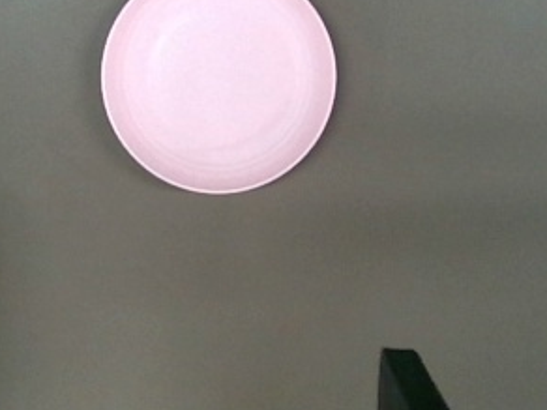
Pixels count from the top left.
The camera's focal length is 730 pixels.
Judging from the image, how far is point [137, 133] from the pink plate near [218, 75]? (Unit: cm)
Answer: 9
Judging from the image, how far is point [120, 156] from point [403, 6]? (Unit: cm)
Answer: 28
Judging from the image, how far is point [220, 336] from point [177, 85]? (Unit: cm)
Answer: 24
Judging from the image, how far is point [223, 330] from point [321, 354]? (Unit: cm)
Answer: 9
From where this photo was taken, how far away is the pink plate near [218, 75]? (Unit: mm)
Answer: 625
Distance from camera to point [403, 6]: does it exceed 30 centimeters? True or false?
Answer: true
